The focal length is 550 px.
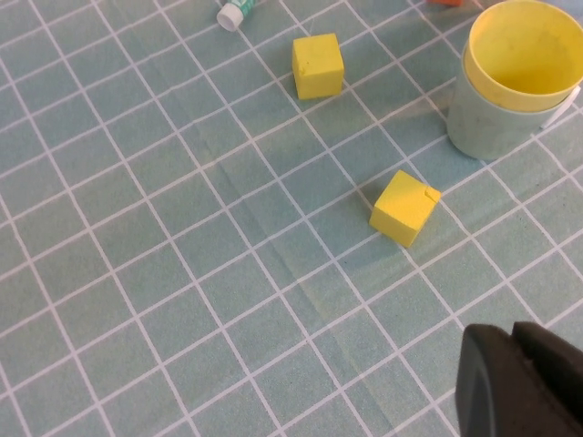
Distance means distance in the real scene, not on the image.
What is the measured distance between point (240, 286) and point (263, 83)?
6.96 inches

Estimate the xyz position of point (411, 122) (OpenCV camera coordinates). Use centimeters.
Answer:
(9.5, -8.3, 45.0)

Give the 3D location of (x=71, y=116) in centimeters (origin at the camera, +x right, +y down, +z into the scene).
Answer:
(-18.2, -9.0, 45.9)

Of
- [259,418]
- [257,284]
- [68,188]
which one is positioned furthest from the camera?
[68,188]

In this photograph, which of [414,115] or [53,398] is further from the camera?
[414,115]

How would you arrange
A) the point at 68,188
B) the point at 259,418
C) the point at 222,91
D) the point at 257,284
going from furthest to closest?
1. the point at 222,91
2. the point at 68,188
3. the point at 257,284
4. the point at 259,418

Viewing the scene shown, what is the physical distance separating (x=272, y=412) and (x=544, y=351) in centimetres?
29.6

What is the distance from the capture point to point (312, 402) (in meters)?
0.372

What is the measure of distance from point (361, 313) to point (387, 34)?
24.8 cm

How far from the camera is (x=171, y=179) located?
435 millimetres

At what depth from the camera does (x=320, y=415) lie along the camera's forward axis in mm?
369

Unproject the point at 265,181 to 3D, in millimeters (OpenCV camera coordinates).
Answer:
(-22, -34, 433)

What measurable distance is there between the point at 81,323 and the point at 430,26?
1.224 ft

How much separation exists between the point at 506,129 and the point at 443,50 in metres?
0.133

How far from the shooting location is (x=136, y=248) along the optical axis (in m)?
0.414

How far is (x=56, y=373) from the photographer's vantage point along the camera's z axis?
1.253 ft

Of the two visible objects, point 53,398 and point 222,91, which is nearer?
point 53,398

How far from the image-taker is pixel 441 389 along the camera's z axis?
37.4 cm

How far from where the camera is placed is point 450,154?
1.441 ft

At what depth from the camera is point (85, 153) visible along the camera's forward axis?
1.461ft

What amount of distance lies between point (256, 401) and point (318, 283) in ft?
0.302

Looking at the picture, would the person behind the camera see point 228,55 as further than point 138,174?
Yes

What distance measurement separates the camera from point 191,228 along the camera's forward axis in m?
0.420
